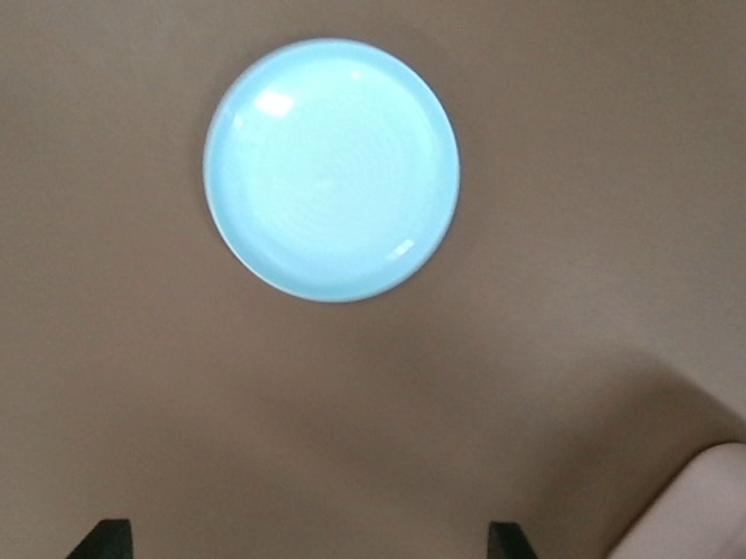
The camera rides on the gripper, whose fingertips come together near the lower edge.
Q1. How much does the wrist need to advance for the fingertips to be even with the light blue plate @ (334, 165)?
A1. 303 mm

